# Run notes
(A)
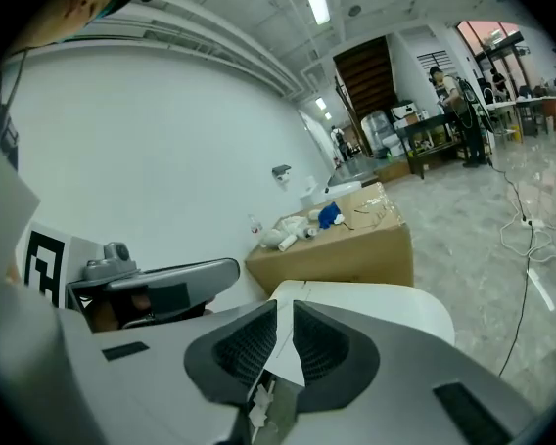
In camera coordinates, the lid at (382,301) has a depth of 0.388 m.
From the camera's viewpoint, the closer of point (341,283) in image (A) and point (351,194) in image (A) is point (341,283) in image (A).
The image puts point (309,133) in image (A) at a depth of 3.424 m.
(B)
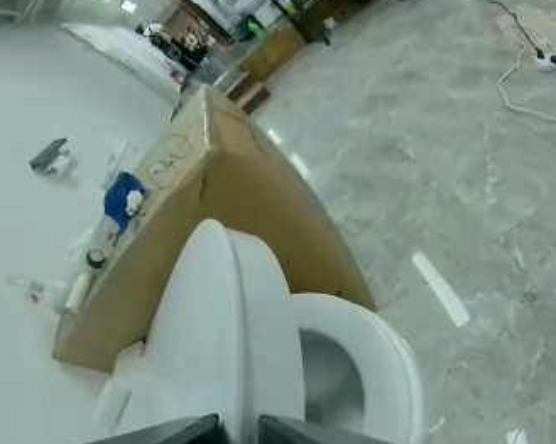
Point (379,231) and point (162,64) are 5.486 m apart.
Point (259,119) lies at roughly 2.156 m from the camera.
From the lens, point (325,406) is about 0.493 m away.
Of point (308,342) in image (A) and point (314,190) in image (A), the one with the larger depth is point (314,190) in image (A).
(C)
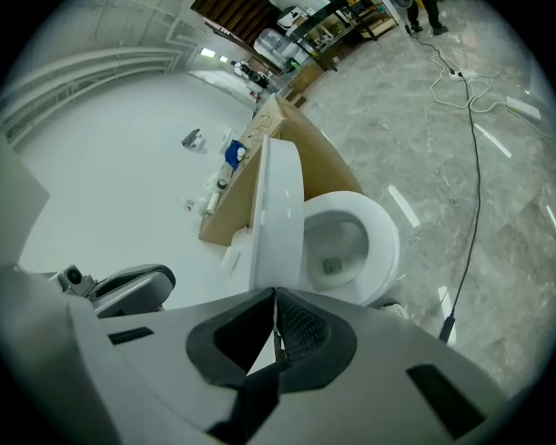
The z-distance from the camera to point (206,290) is 0.694 m.
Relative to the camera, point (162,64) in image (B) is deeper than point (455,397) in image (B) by 4.127 m.
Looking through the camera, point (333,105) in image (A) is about 3.924 m away.
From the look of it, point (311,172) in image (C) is 0.447 m from the camera.
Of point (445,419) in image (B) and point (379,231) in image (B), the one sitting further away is point (379,231) in image (B).
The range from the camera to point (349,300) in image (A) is 0.460 m.
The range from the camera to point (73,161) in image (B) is 1.209 m.
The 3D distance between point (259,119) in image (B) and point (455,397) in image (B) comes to 2.179 m.
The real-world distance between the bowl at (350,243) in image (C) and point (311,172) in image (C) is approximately 0.322 m.
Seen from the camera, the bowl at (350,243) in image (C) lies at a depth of 0.523 m.
